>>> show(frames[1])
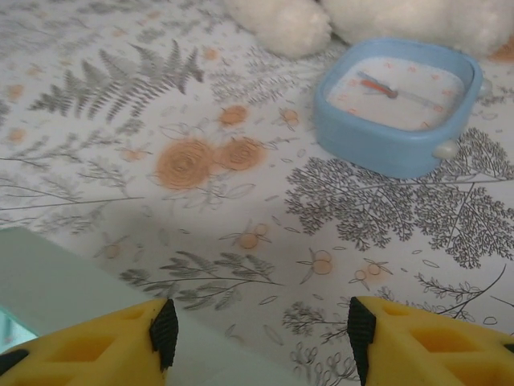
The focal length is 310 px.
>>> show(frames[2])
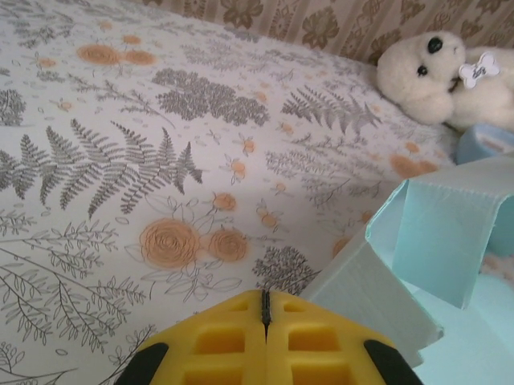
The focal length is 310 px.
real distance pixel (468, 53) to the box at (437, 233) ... 17 inches
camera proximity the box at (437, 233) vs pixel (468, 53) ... the box at (437, 233)
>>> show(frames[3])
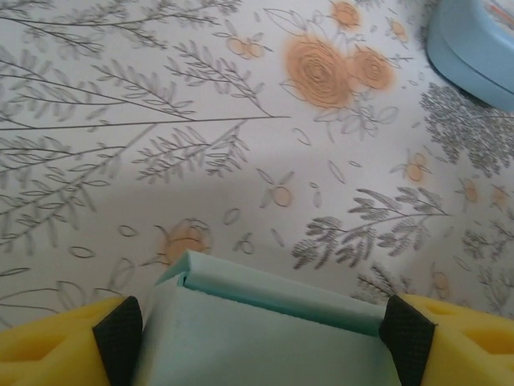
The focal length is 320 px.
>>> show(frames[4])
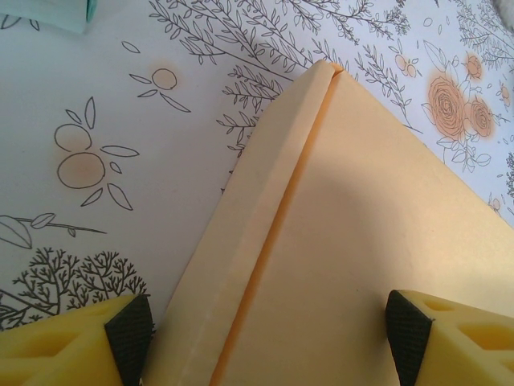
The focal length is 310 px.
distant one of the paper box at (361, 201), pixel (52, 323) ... the paper box at (361, 201)
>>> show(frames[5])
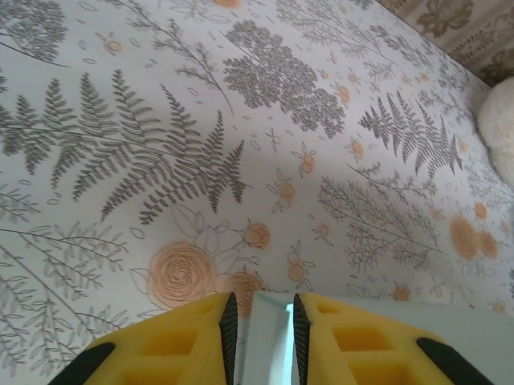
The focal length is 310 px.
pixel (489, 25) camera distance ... 17 inches
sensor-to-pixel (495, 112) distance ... 15 inches
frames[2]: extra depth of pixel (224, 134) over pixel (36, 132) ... 3 inches
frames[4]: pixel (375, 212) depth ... 4 inches
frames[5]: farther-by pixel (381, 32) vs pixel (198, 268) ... 7 inches
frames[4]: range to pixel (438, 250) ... 4 inches
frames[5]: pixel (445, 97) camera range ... 16 inches
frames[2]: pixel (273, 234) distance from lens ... 10 inches
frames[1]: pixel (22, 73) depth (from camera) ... 12 inches
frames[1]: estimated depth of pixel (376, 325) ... 3 inches
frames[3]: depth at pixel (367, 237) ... 6 inches
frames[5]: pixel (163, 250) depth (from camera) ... 7 inches
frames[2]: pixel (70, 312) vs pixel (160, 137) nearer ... pixel (70, 312)
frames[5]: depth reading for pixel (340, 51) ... 13 inches
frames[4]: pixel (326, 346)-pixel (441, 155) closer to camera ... pixel (326, 346)
